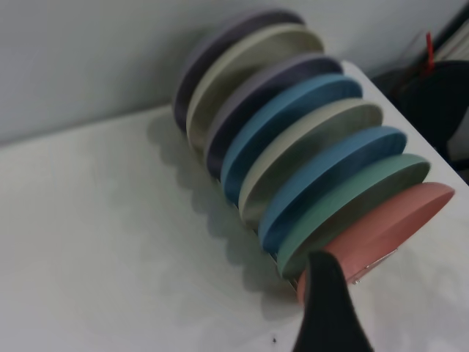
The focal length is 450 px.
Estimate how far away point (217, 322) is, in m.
0.477
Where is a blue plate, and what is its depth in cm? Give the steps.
Pixel: (375, 143)
Edges: (259, 233), (392, 127)
Size in pixels = √((392 − 259)² + (233 − 127)²) = 170 px
True size ≈ 16.8 cm
Depth = focal length × true size / size in pixels = 450 × 16.8 / 170 = 44.5 cm
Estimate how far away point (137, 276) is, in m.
0.473
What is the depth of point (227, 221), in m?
0.552
